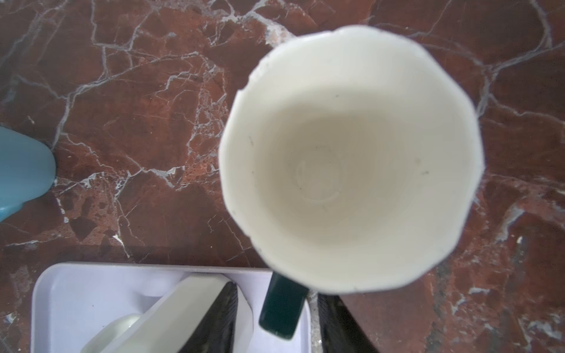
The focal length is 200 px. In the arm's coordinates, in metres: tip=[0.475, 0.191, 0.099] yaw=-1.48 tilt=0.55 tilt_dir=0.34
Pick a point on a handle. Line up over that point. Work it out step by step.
Handle: at (282, 308)
Going straight down, the gripper lands at: (272, 291)
Offset right in the image: about 0.006 m
Offset up in the image: about -0.001 m
Image right, in the arm's axes = (cos(yaw), sin(yaw)) = (cos(-1.48), sin(-1.48)) = (0.091, -0.996)
Image up, in the arm's axes = (-sin(yaw), cos(yaw)) = (0.996, 0.091)
Move = offset right * image right + offset up * image up = 0.006 * (0.091, -0.996) + (-0.001) * (0.996, 0.091) = (0.000, -0.006) m
Goal = tip + move = (0.475, 0.191) + (0.000, -0.006) = (0.475, 0.185) m
Distance to move = sqrt(0.000^2 + (-0.006)^2) = 0.006 m
Lined up already (within 0.02 m)? 0.006 < 0.02, so yes
